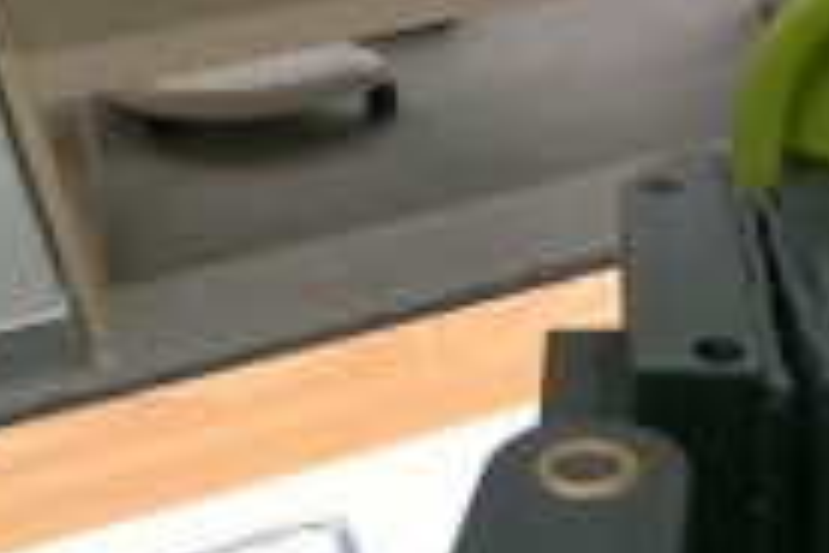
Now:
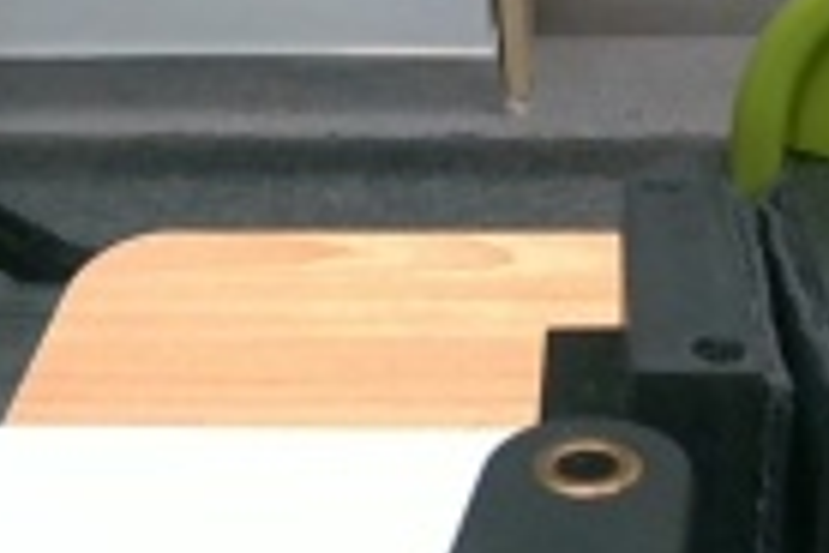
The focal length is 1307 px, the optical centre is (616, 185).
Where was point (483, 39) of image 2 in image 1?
[54, 302]
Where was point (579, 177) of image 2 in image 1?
hidden
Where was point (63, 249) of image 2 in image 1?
out of view
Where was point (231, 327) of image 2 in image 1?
out of view
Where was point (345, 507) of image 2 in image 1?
out of view
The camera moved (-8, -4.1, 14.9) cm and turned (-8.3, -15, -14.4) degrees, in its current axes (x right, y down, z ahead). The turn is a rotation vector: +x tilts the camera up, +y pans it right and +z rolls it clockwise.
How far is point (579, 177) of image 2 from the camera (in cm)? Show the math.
Same point in image 1: hidden, so can't triangulate
Estimated depth ≈ 143.0 cm
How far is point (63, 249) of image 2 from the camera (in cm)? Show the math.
Same point in image 1: out of view, so can't triangulate
Estimated depth ≈ 129.7 cm
